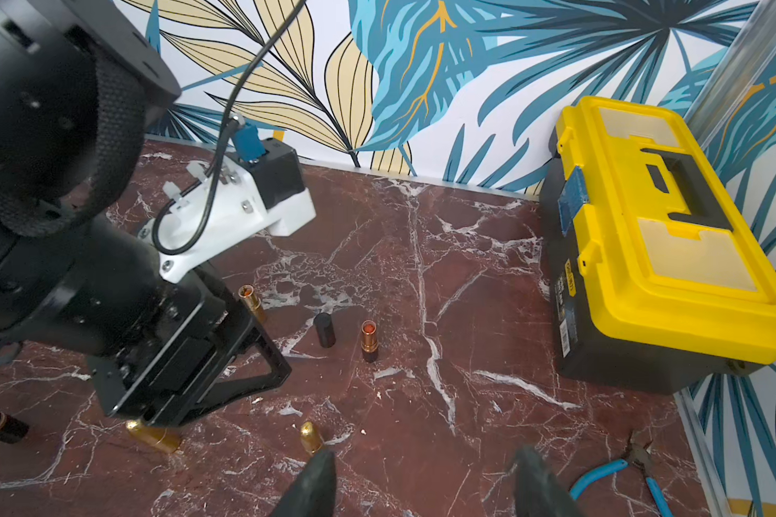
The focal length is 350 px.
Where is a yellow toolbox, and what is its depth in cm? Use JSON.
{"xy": [674, 306], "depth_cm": 30.7}
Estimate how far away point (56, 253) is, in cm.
14.2
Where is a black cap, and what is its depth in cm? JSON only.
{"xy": [324, 324], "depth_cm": 40.7}
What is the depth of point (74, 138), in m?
0.12
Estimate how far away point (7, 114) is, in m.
0.10
